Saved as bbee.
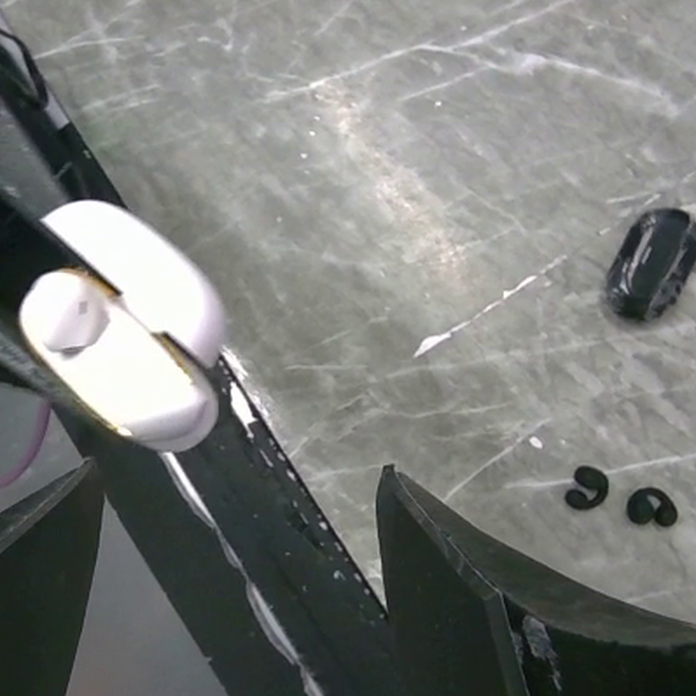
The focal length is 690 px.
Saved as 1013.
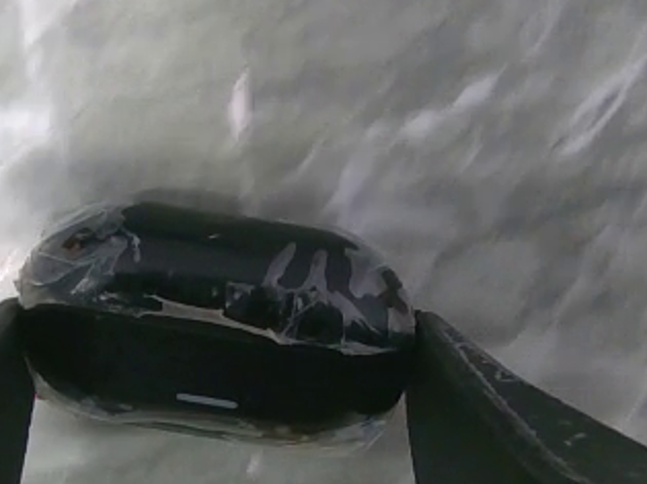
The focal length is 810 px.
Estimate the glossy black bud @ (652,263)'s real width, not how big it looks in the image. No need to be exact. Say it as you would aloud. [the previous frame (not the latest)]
four centimetres
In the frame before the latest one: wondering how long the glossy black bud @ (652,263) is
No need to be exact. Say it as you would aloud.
seven centimetres
